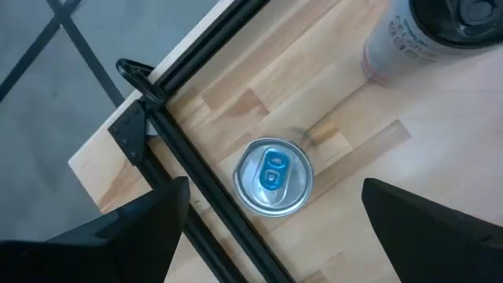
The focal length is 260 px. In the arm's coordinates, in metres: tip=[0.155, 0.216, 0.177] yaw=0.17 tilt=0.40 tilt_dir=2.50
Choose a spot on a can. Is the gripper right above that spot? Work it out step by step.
Can: pixel (273, 177)
Spot straight below the gripper: (293, 169)
Error right in the image ≈ -0.013 m
Error up in the image ≈ -0.005 m
Image right, in the arm's axes = (cos(yaw), sin(yaw)) = (cos(0.17), sin(0.17)) = (0.986, 0.169)
Image up, in the arm's axes = (-sin(yaw), cos(yaw)) = (-0.169, 0.986)
Move = error right × image right + error up × image up = -0.013 × (0.986, 0.169) + (-0.005) × (-0.169, 0.986) = (-0.012, -0.007) m
Target = tip + move = (0.155, 0.216) + (-0.012, -0.007) = (0.143, 0.209) m
Distance to move = √((-0.012)² + (-0.007)²) = 0.014 m
Lined up (within 0.02 m)? 0.014 < 0.02, so yes
